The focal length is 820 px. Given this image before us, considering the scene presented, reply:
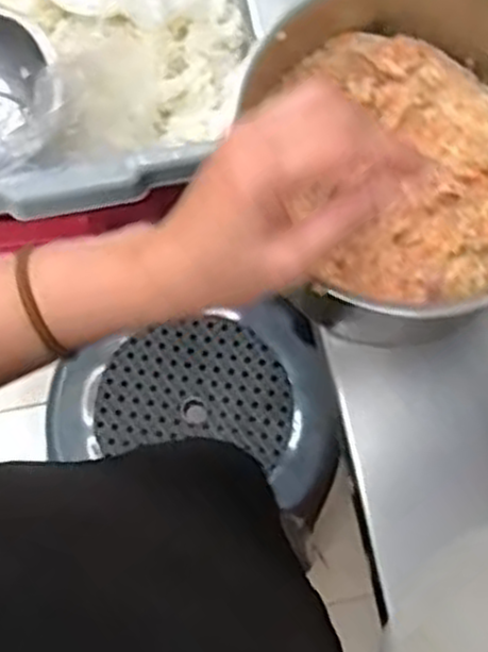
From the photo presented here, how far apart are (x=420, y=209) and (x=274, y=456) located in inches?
17.92

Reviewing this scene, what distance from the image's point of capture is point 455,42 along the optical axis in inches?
19.30

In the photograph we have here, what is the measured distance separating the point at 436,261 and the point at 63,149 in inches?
13.41

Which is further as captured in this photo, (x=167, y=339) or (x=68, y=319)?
(x=167, y=339)

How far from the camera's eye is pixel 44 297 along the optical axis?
1.172 feet

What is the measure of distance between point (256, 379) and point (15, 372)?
1.693ft

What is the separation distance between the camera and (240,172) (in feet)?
1.08

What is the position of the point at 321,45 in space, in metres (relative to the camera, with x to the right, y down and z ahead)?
(0.046, -0.167, 0.488)

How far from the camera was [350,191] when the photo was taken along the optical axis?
0.34m

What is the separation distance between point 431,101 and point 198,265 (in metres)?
0.22

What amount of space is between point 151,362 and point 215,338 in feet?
0.24

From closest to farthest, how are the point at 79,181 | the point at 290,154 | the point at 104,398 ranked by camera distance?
the point at 290,154
the point at 79,181
the point at 104,398

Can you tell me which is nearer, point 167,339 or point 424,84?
point 424,84

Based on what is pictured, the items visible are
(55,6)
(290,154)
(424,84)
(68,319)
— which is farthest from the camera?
(55,6)

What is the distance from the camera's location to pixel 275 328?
89.0cm

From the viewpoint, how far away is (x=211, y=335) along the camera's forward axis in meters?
0.90

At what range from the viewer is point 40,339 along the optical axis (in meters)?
0.38

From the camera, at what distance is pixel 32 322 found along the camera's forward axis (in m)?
0.37

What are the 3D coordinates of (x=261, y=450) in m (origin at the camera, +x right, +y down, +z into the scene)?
(0.018, 0.134, 0.879)

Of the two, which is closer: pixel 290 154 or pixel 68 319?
pixel 290 154

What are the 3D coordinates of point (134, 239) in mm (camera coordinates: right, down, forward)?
(-49, -39, 369)

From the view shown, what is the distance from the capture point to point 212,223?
1.110 feet

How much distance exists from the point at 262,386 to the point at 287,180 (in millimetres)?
581
